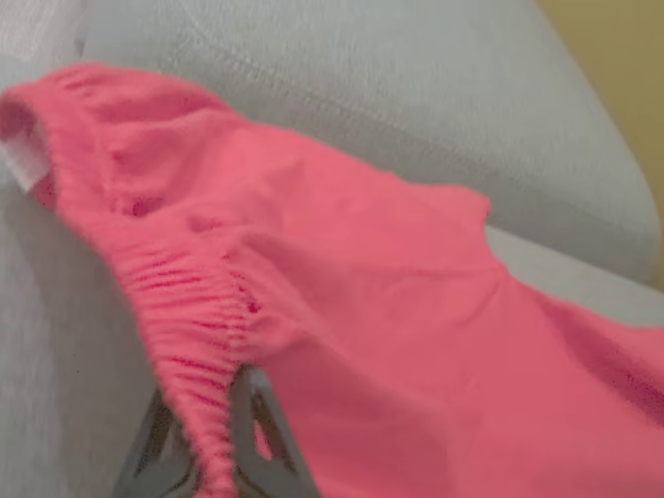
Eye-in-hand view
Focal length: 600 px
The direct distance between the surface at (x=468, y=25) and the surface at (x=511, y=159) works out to 0.165 metres.
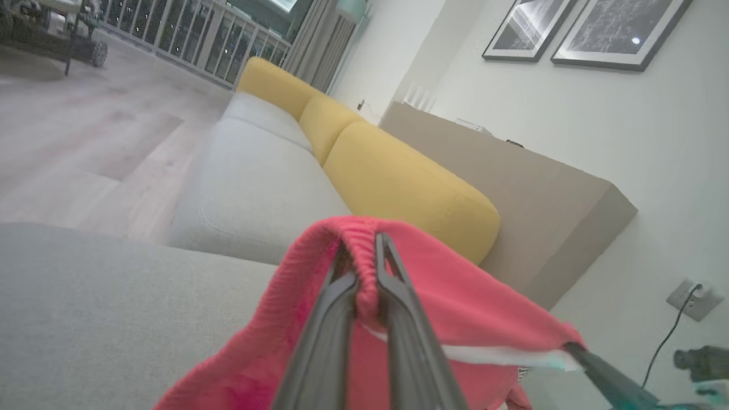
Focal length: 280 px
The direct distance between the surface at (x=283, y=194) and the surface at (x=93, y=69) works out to 2.432 metres.
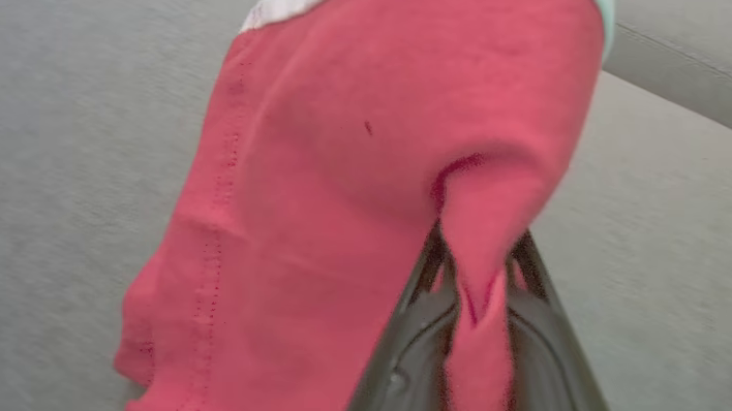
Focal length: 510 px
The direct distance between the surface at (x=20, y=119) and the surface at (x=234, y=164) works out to 0.183 metres.
